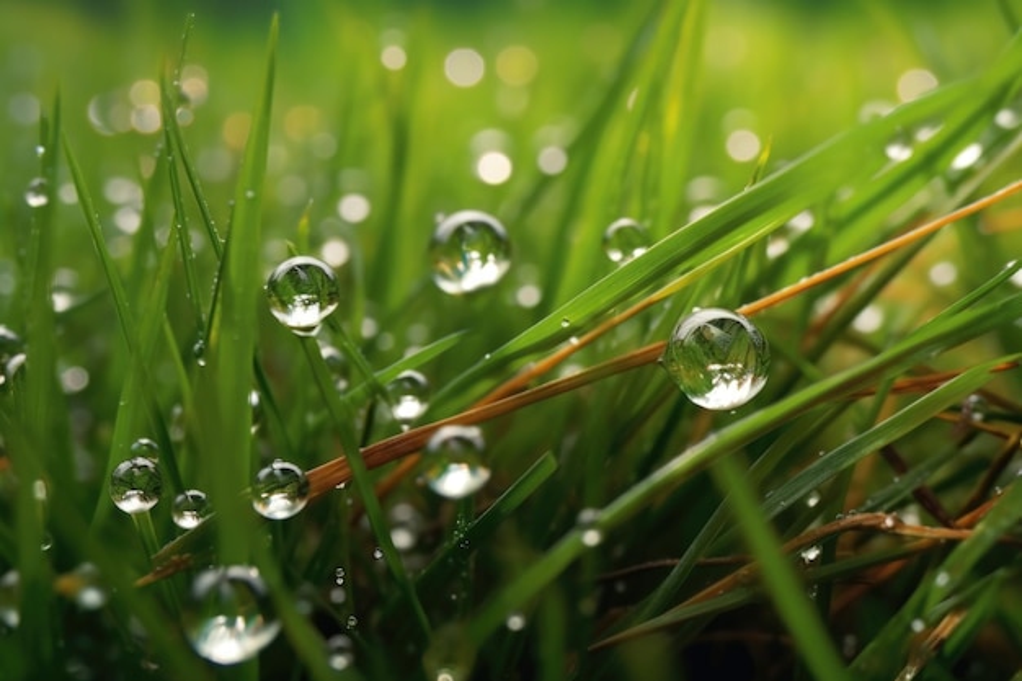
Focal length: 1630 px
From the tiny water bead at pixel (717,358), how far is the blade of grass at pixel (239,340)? I get 20 mm.
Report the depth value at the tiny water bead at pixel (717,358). 67 mm from the camera.
